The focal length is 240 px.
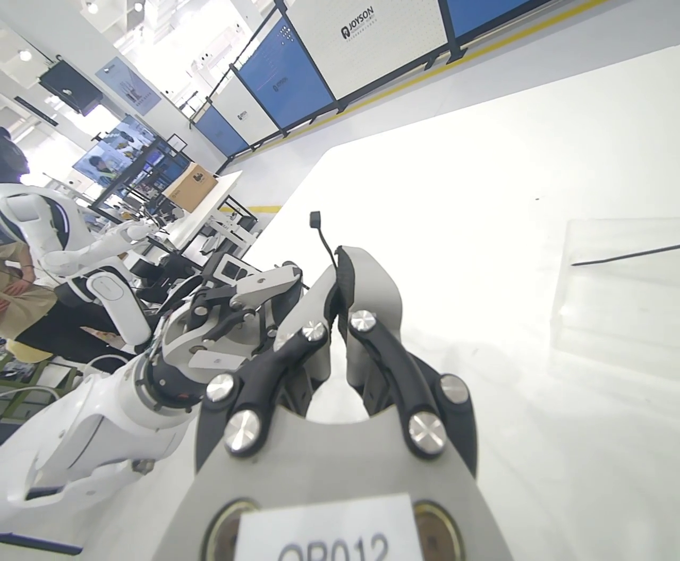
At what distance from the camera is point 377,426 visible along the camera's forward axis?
6.0 centimetres

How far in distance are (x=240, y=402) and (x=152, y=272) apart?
2621 millimetres

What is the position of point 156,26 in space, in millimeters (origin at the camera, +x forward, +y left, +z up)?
(3374, 2859, 3410)

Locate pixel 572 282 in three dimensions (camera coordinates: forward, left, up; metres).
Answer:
(0.201, -0.185, -0.016)

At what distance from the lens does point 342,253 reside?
11.9 cm

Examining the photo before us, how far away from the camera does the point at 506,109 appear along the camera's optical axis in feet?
1.229

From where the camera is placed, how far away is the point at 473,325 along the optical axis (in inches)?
8.89

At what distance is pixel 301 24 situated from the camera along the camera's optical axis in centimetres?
212.2

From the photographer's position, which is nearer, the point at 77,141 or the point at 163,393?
the point at 163,393

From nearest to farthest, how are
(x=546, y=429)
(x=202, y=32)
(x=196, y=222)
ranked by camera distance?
(x=546, y=429) → (x=196, y=222) → (x=202, y=32)

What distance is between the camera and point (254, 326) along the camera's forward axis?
199 mm

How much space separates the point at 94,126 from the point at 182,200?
3219mm

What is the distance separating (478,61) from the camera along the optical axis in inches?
69.50

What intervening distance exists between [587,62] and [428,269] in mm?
1808

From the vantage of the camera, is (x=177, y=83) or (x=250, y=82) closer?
(x=250, y=82)

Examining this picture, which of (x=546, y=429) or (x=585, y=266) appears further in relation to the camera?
(x=585, y=266)

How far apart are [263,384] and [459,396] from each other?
0.057 meters

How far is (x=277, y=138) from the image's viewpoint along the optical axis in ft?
12.270

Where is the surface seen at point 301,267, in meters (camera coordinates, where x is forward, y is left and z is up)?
(0.437, 0.099, -0.007)

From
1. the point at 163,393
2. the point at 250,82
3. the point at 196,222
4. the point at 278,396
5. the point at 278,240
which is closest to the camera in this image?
the point at 278,396

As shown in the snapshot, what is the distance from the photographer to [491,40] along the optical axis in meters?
1.823

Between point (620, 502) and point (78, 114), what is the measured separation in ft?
16.836

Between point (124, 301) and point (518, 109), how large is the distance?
1.689 meters
